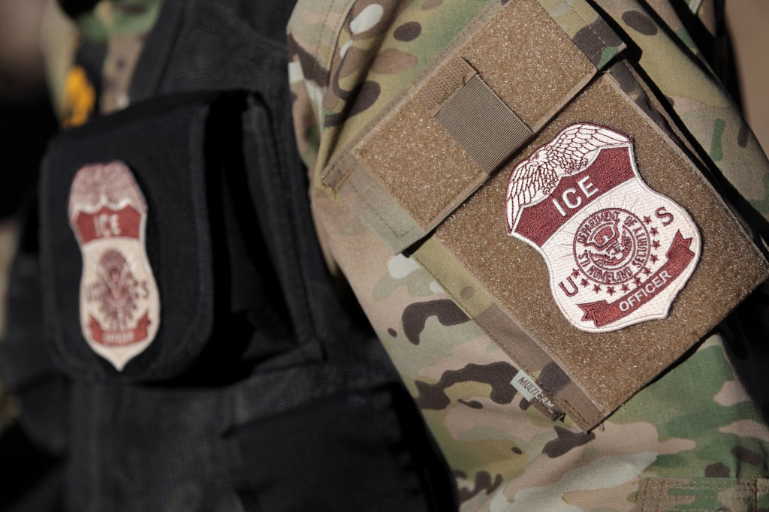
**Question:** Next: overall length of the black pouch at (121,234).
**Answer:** approximately 12.0 centimeters

